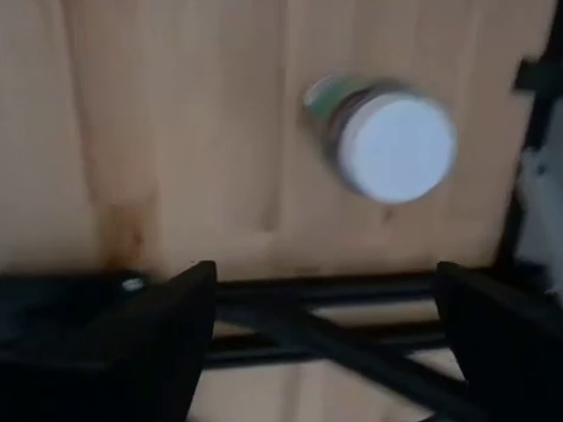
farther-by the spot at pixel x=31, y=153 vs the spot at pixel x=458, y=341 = 184 millimeters.
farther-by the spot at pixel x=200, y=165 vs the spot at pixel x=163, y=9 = 40 millimeters.
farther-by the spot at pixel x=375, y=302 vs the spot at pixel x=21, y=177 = 64 millimeters.
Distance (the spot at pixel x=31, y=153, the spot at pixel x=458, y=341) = 291 millimeters.
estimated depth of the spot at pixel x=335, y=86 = 249 millimeters.
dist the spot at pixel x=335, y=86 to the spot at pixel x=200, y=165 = 115 millimeters.
